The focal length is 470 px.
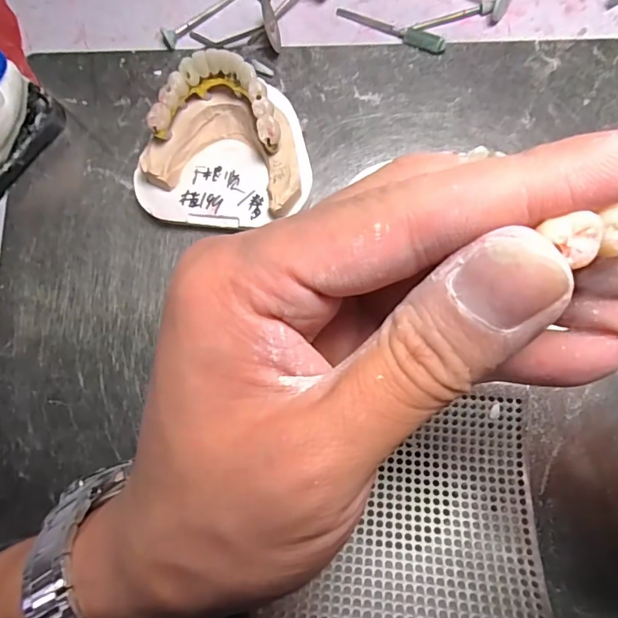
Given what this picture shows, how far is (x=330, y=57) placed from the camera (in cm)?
22.8

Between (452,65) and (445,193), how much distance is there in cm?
17.2

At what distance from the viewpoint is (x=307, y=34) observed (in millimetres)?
231

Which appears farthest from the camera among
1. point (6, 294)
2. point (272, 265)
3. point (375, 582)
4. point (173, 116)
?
point (6, 294)

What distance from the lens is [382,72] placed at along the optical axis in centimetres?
22.3

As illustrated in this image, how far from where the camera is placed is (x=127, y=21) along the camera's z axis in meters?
0.242

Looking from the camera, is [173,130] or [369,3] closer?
[173,130]

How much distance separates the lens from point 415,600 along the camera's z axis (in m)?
0.152

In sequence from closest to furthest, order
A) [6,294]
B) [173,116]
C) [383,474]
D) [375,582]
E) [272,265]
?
1. [272,265]
2. [375,582]
3. [383,474]
4. [173,116]
5. [6,294]

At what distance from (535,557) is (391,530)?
0.166 feet

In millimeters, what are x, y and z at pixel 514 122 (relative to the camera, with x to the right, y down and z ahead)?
(89, -80, 212)

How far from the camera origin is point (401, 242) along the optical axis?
8.2 centimetres

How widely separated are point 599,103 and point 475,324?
7.19 inches

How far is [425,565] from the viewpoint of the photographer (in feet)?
0.529

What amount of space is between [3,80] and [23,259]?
0.080 meters

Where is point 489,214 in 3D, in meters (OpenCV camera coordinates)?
(0.029, -0.015, 0.078)

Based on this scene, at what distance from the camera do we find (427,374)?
8.6cm

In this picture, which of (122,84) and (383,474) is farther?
(122,84)

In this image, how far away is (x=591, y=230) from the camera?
0.252 feet

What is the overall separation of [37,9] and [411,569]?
318 millimetres

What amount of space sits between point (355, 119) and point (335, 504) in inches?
7.22

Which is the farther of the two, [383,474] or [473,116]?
[473,116]

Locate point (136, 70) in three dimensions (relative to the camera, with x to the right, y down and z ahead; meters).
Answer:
(-0.086, -0.118, 0.237)
